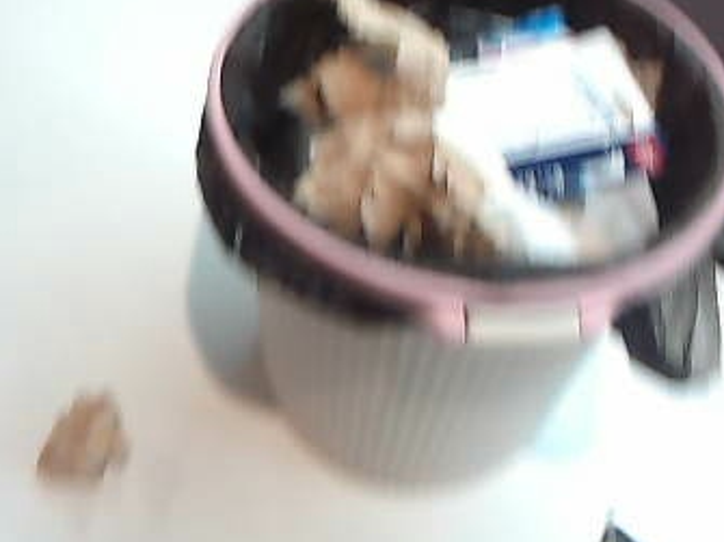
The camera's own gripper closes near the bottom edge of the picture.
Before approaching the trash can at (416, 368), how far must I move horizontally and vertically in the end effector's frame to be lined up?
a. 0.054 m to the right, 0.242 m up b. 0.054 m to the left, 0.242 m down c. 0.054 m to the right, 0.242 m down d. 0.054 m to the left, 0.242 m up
c
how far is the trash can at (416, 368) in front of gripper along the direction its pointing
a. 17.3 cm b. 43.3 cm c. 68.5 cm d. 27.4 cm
d
